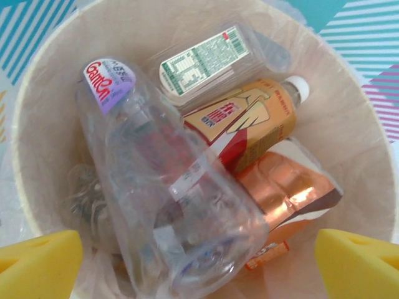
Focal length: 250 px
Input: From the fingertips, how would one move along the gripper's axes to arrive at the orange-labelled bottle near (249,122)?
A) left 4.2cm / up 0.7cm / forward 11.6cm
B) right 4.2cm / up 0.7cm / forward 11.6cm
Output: B
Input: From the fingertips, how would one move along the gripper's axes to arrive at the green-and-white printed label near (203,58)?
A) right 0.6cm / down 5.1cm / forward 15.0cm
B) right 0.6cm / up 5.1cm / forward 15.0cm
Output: B
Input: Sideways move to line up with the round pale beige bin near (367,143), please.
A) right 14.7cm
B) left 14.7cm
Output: A
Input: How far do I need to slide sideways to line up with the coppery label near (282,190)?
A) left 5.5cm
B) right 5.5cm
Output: B
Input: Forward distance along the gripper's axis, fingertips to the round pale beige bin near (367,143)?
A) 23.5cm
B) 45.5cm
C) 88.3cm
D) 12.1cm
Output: D
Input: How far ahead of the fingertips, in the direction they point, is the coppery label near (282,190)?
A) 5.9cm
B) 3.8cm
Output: A
